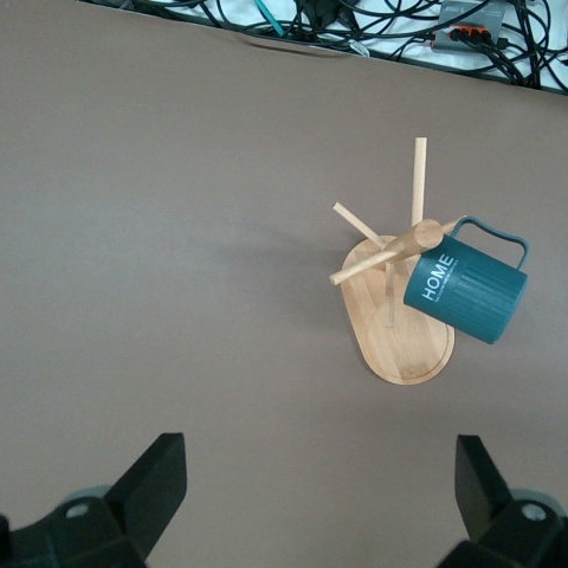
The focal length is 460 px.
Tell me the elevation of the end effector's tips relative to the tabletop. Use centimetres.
49.4
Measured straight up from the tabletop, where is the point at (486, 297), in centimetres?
26.0
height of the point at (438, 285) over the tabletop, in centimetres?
24.5
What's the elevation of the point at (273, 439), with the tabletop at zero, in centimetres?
0.0
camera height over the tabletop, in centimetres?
66.0
